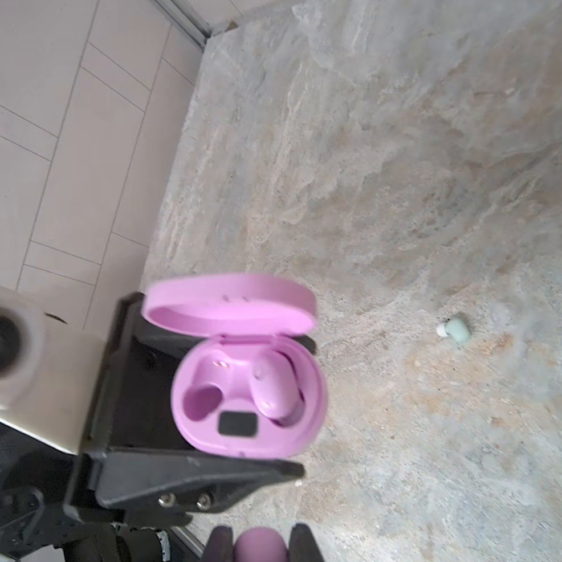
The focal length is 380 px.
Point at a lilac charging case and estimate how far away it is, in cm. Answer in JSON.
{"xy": [264, 298], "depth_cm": 10.7}
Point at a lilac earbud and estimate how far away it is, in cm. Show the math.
Position in the image: (275, 393)
Edges: (251, 391), (296, 378)
Apparent size = √((296 − 251)² + (391 − 378)²) = 47 px
Physical size ≈ 1.5 cm
Depth = focal length × physical size ÷ apparent size = 380 × 1.5 ÷ 47 = 12.1 cm
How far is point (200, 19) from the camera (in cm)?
69.4
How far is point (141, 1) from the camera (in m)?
0.651
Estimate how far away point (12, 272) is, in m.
0.611
